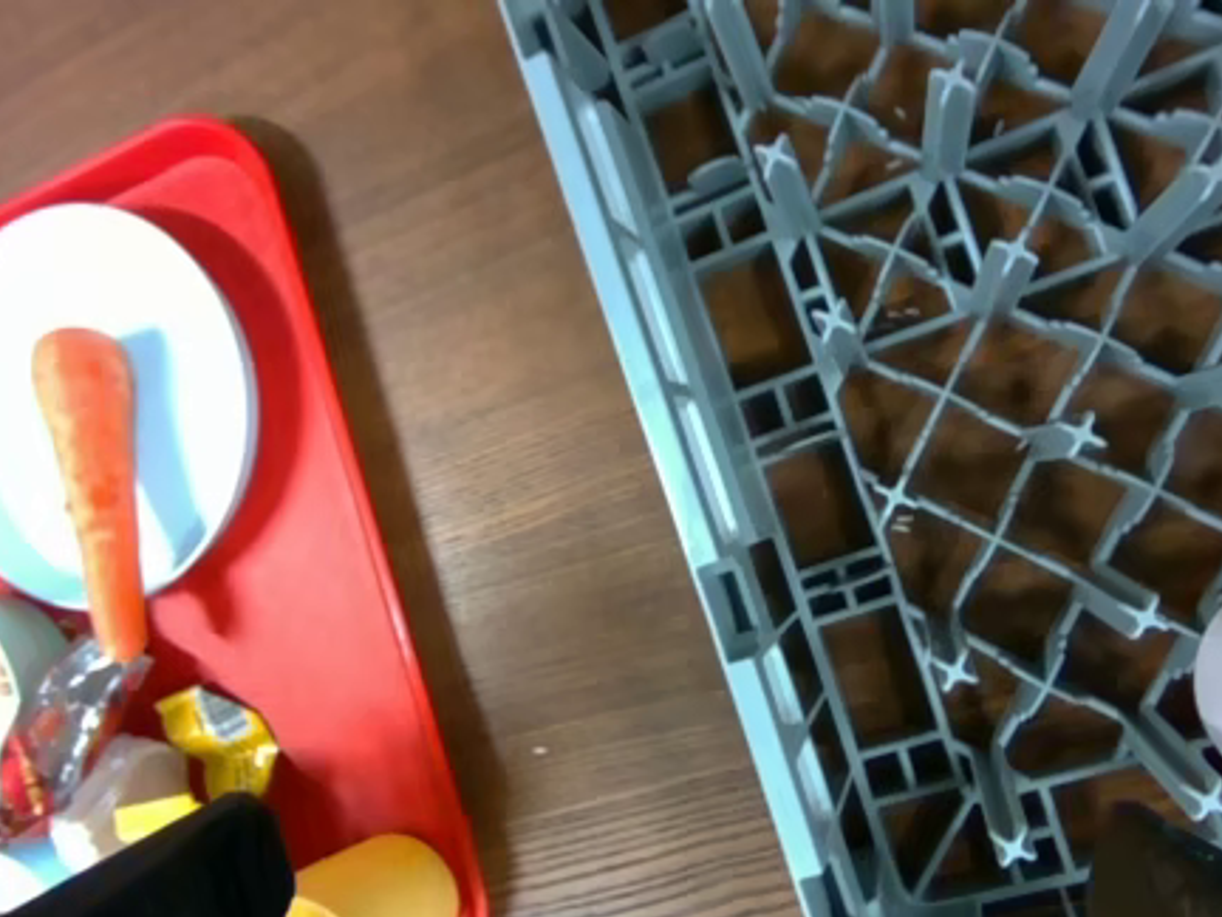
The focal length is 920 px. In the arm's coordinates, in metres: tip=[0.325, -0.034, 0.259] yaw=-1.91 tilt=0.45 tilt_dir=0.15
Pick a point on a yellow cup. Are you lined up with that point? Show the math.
Yellow cup: at (377, 907)
Spot straight below the gripper: (830, 577)
Offset right in the picture ≈ -0.167 m
Offset up in the picture ≈ -0.129 m
Picture right, in the arm's axes = (cos(yaw), sin(yaw)) = (cos(-1.91), sin(-1.91)) = (-0.333, -0.943)
Picture up, in the arm's axes = (-sin(yaw), cos(yaw)) = (0.943, -0.333)
Move = offset right × picture right + offset up × picture up = -0.167 × (-0.333, -0.943) + (-0.129) × (0.943, -0.333) = (-0.066, 0.200) m
Goal = tip + move = (0.325, -0.034) + (-0.066, 0.200) = (0.259, 0.166) m
Distance to move = √((-0.066)² + 0.200²) = 0.211 m
Lined up (within 0.02 m)? 0.211 ≥ 0.02, so no
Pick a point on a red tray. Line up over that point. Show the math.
Red tray: at (275, 621)
Spot straight below the gripper: (830, 577)
Offset right in the picture ≈ -0.253 m
Offset up in the picture ≈ -0.032 m
Picture right, in the arm's axes = (cos(yaw), sin(yaw)) = (cos(-1.91), sin(-1.91)) = (-0.333, -0.943)
Picture up, in the arm's axes = (-sin(yaw), cos(yaw)) = (0.943, -0.333)
Move = offset right × picture right + offset up × picture up = -0.253 × (-0.333, -0.943) + (-0.032) × (0.943, -0.333) = (0.054, 0.249) m
Goal = tip + move = (0.325, -0.034) + (0.054, 0.249) = (0.379, 0.215) m
Distance to move = √(0.054² + 0.249²) = 0.255 m
Already lined up (within 0.02 m)? 0.255 ≥ 0.02, so no
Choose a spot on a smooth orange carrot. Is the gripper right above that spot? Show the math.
Smooth orange carrot: at (80, 363)
Spot straight below the gripper: (830, 577)
Offset right in the picture ≈ -0.321 m
Offset up in the picture ≈ 0.083 m
Picture right, in the arm's axes = (cos(yaw), sin(yaw)) = (cos(-1.91), sin(-1.91)) = (-0.333, -0.943)
Picture up, in the arm's axes = (-sin(yaw), cos(yaw)) = (0.943, -0.333)
Move = offset right × picture right + offset up × picture up = -0.321 × (-0.333, -0.943) + 0.083 × (0.943, -0.333) = (0.185, 0.275) m
Goal = tip + move = (0.325, -0.034) + (0.185, 0.275) = (0.510, 0.241) m
Distance to move = √(0.185² + 0.275²) = 0.331 m
Lined up (within 0.02 m)? 0.331 ≥ 0.02, so no
